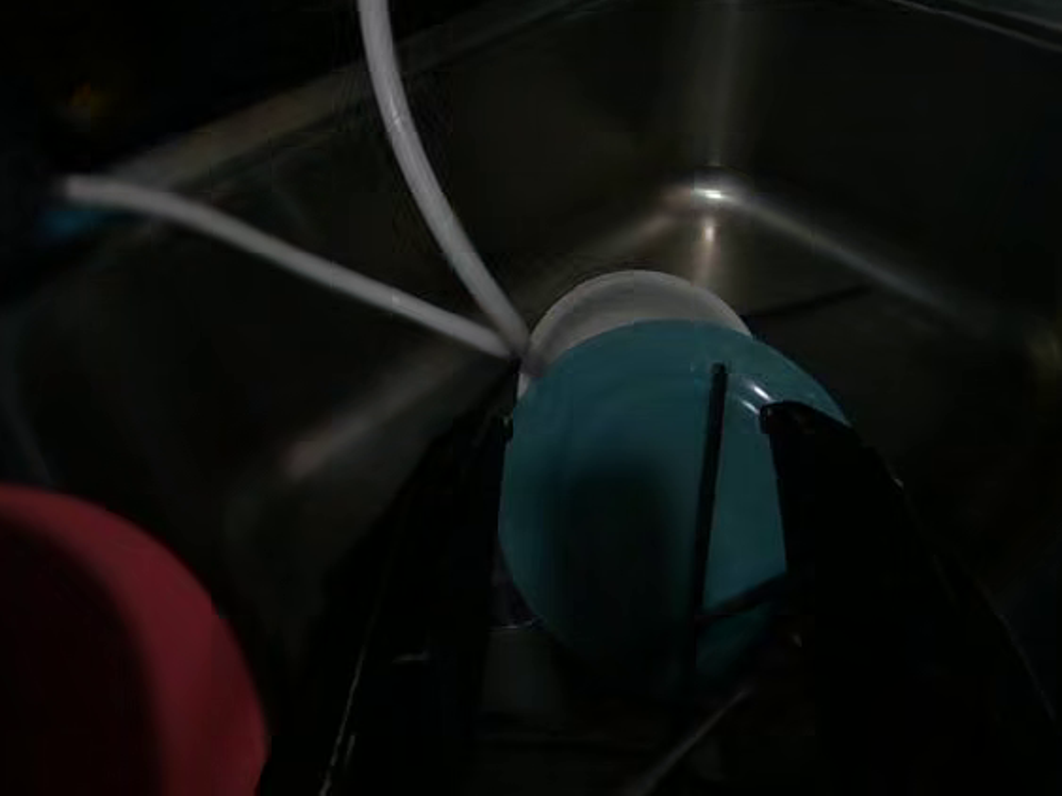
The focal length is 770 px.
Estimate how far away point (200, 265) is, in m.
0.362
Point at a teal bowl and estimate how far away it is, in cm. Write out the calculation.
Position in the image: (638, 504)
Edge pixels: (534, 611), (776, 352)
Size in pixels = sqrt((776 - 534)^2 + (611 - 352)^2) = 354 px
Physical size ≈ 19.2 cm
Distance = focal length * physical size / size in pixels = 770 * 19.2 / 354 = 41.8 cm
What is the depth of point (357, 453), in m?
0.476
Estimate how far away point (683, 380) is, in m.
0.426
